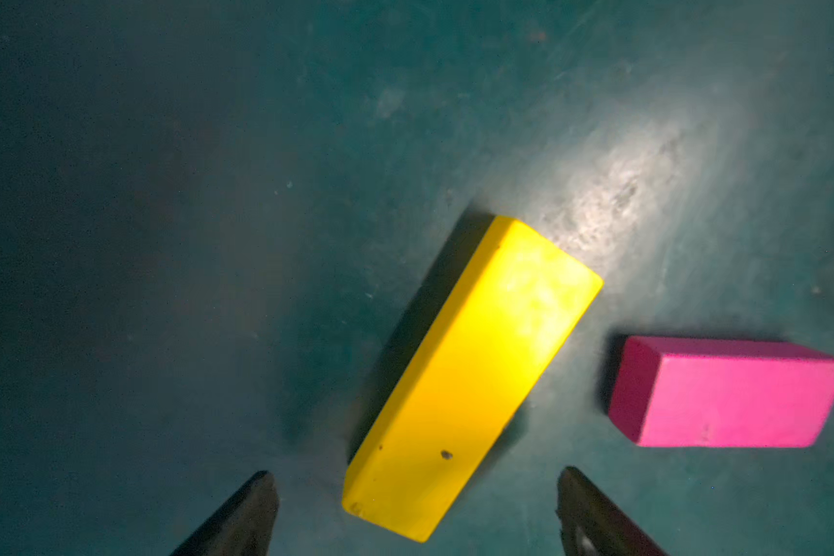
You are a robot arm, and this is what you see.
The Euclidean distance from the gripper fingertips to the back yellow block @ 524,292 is 5.8 cm.
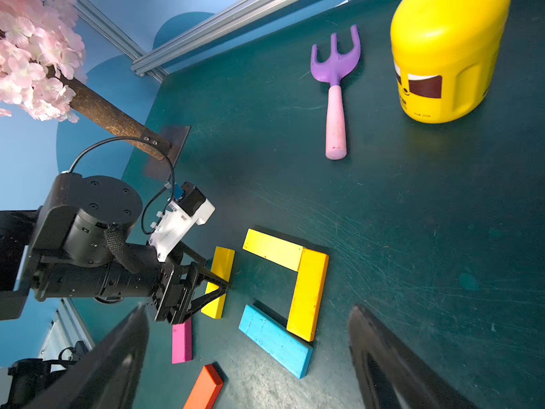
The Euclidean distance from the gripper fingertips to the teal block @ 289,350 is 19.7 cm.
